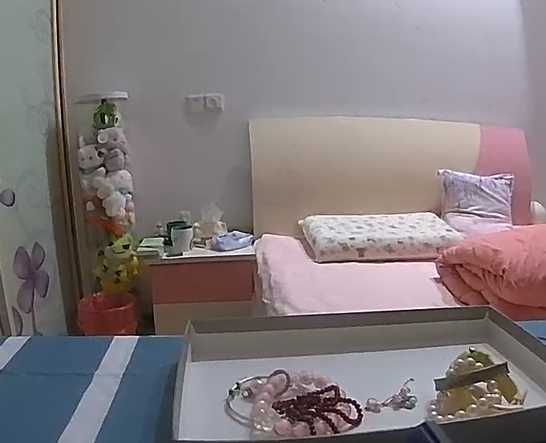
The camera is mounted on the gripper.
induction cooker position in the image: can't see any induction cooker
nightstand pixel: <201, 281>
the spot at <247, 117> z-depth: 2.29 m
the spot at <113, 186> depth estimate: 2.05 m
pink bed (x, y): <462, 269>
